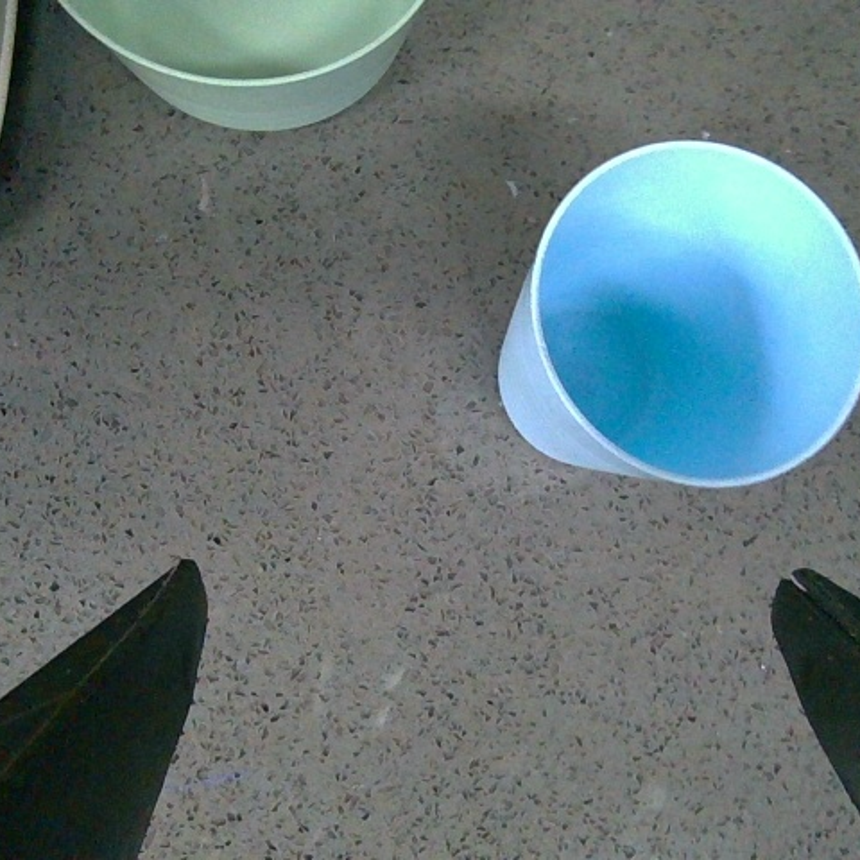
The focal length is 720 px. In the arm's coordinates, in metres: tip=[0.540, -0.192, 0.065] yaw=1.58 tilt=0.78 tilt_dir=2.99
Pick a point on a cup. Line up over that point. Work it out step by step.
Cup: at (662, 375)
Going straight down, the gripper lands at: (379, 603)
Offset right in the image ≈ 0.086 m
Offset up in the image ≈ 0.073 m
Image right, in the arm's axes = (cos(yaw), sin(yaw)) = (cos(1.58), sin(1.58)) = (-0.009, 1.000)
Image up, in the arm's axes = (-sin(yaw), cos(yaw)) = (-1.000, -0.009)
Move = offset right · image right + offset up · image up = 0.086 · (-0.009, 1.000) + 0.073 · (-1.000, -0.009) = (-0.074, 0.085) m
Goal = tip + move = (0.540, -0.192) + (-0.074, 0.085) = (0.466, -0.107) m
Distance to move = √((-0.074)² + 0.085²) = 0.113 m
Already lined up (within 0.02 m)? 0.113 ≥ 0.02, so no
